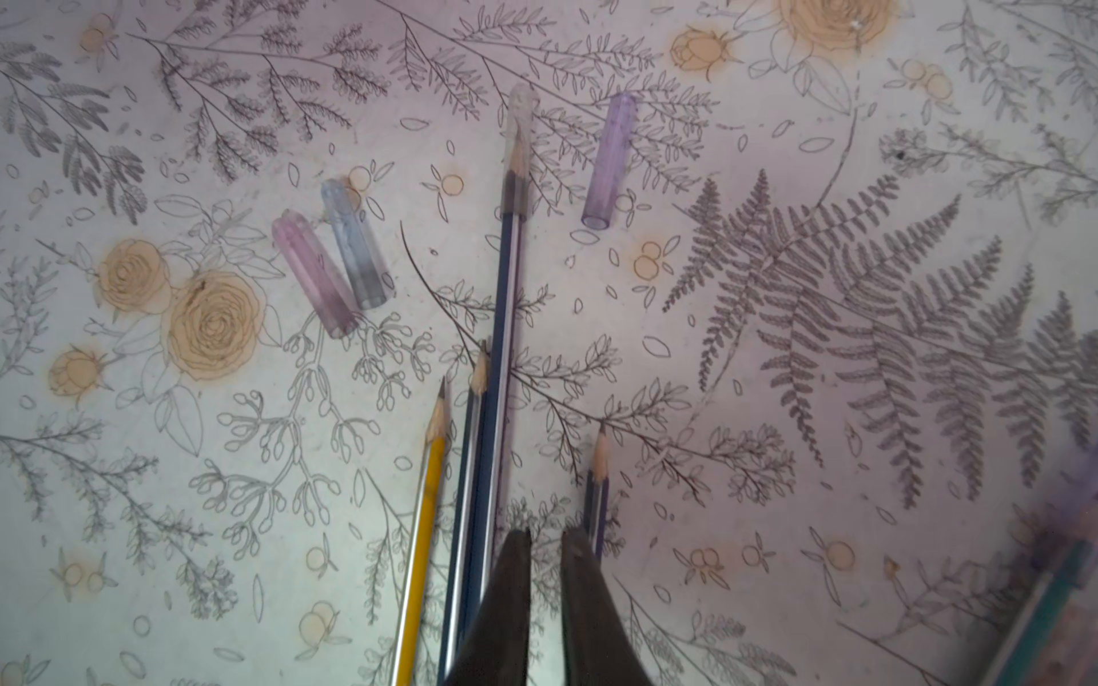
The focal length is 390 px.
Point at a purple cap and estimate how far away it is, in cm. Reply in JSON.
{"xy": [608, 175], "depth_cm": 13.5}
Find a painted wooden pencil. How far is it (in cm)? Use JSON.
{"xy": [440, 420], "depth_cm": 13.1}
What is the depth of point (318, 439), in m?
0.14
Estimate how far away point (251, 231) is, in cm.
14.9
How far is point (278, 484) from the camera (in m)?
0.14
